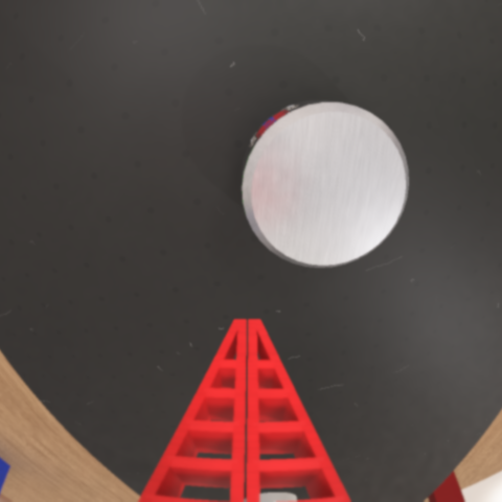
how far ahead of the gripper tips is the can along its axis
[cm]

approx. 6.2 cm

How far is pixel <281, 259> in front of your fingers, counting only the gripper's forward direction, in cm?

approx. 8.8 cm

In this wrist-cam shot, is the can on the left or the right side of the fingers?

right

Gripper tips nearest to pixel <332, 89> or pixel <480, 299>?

pixel <332, 89>

